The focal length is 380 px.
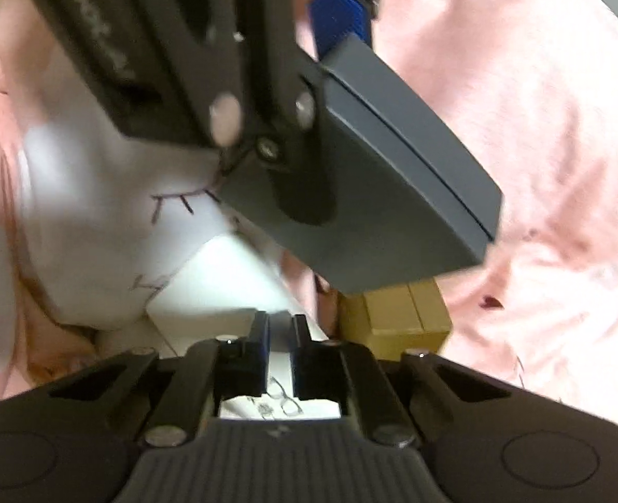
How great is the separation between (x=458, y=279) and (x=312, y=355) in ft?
0.554

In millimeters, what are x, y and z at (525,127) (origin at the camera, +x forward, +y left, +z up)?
(195, -130, 71)

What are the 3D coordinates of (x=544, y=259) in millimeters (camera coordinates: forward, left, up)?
(256, -179, -8)

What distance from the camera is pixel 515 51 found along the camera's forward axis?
17.2 cm

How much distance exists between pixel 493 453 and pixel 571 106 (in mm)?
228

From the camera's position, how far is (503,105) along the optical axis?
0.188 metres

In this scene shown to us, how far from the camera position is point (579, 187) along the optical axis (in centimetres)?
22.0

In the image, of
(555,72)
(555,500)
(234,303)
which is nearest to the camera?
(555,500)

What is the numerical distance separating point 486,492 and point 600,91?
10.71 inches

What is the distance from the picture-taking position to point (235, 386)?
94mm

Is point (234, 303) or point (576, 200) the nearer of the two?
point (234, 303)

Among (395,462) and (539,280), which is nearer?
(395,462)

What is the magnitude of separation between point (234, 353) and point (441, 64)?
0.567ft

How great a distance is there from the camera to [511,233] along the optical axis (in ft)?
0.807

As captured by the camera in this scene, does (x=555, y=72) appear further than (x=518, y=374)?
No

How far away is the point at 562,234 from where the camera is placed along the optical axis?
0.843 ft

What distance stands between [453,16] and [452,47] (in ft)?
0.060

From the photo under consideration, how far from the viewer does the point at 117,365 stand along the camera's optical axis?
3.08 inches

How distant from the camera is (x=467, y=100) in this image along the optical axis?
0.187 m

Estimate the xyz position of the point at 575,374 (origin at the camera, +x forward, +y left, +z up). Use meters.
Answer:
(0.246, -0.214, -0.100)

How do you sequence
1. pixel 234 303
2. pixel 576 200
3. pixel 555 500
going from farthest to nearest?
pixel 576 200 > pixel 234 303 > pixel 555 500

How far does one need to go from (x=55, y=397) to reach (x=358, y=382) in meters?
0.063

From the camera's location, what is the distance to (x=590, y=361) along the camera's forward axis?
246 mm
